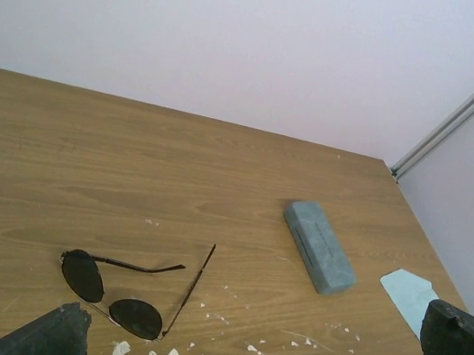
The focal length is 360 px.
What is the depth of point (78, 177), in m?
0.482
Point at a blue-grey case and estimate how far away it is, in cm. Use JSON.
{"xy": [318, 245], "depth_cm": 57.4}
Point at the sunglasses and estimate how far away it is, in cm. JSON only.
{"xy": [132, 316], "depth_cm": 38.1}
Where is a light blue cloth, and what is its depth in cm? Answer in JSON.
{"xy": [408, 295], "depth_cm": 65.7}
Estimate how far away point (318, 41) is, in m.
0.605
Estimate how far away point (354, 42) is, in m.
0.622
